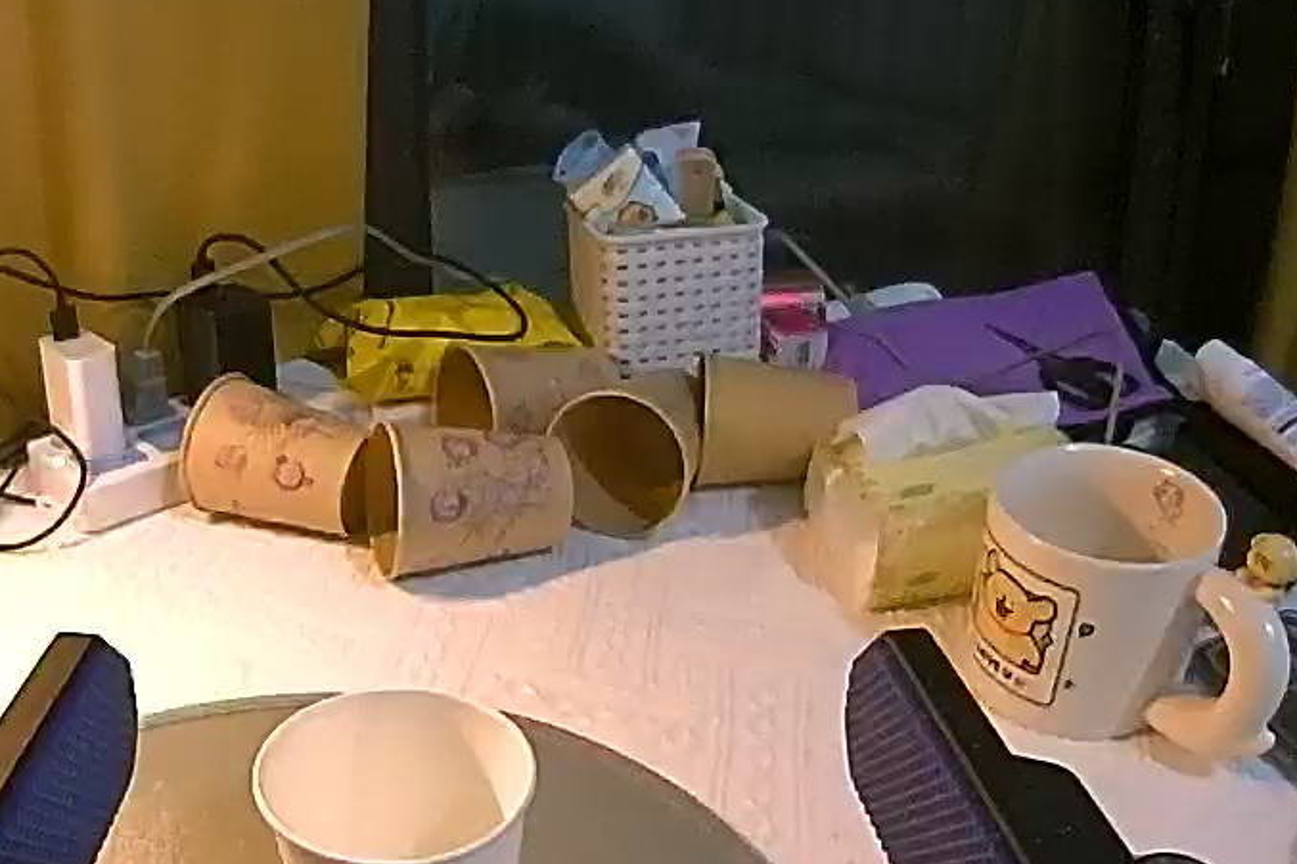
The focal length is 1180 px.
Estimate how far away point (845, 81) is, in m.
1.026
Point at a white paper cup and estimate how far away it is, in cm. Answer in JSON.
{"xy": [393, 799], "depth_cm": 32.0}
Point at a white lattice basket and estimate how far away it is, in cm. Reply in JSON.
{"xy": [659, 297], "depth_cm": 65.1}
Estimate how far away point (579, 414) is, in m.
0.557
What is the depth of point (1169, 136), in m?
1.027
